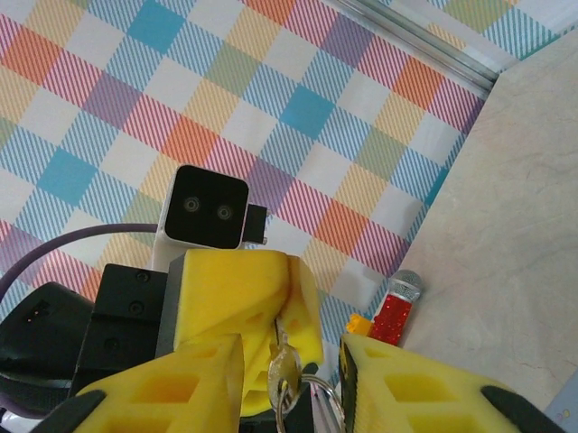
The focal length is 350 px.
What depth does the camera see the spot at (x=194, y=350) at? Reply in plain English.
The spot at (x=194, y=350) sits 3.2 in from the camera.
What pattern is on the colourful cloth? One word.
Checkered
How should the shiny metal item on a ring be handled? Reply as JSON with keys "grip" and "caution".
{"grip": "pinch the flat part firmly", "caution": "keep the ring from snagging"}
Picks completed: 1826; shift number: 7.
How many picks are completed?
1826 picks are completed.
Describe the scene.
Yellow gripper fingers reach in from the bottom, with a shiny metal item on a ring between them. Behind is a multicoloured cloth, with a small red and silver object lying near a pale, marbled surface on the right. A small device with two round lenses and a dark cable sits near the middle.
